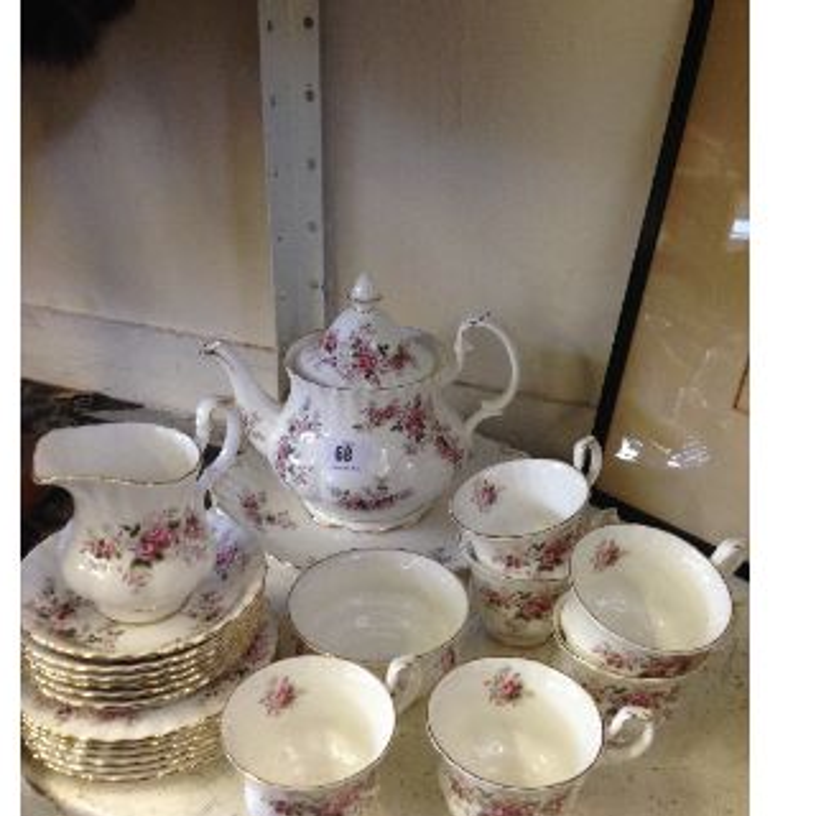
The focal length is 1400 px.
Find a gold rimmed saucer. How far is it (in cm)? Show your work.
Pixel: (138, 717)
Opposite edges: (26, 733), (271, 659)
Span in the image = sqrt((271 - 26)^2 + (733 - 659)^2) = 256 px
Actual span: about 14.7 cm
Depth = focal length * actual span / span in the image = 1400 * 14.7 / 256 = 80.4 cm
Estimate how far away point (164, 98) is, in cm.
101.1
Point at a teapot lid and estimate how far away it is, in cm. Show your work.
Pixel: (365, 348)
Opposite edges: (302, 350), (434, 350)
Span in the image = 434 - 302 = 132 px
Actual span: about 8.6 cm
Depth = focal length * actual span / span in the image = 1400 * 8.6 / 132 = 91.2 cm
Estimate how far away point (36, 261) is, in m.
1.169
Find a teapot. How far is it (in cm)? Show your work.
Pixel: (365, 414)
Opposite edges: (246, 434), (516, 388)
Span in the image = sqrt((516 - 246)^2 + (434 - 388)^2) = 274 px
Actual span: about 18.2 cm
Depth = focal length * actual span / span in the image = 1400 * 18.2 / 274 = 93.0 cm
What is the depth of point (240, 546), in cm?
86.4
